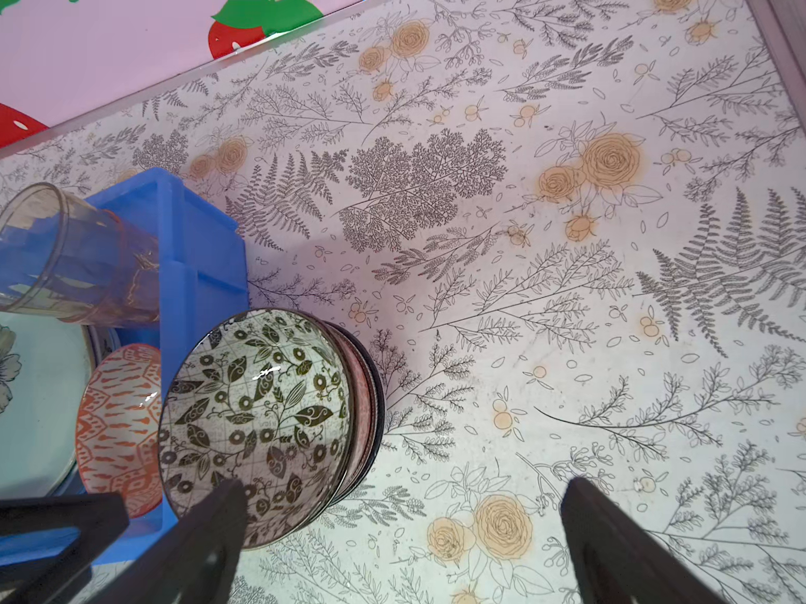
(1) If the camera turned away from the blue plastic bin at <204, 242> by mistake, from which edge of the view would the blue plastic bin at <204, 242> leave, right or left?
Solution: Left
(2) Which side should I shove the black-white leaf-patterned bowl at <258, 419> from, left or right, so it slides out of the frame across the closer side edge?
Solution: Right
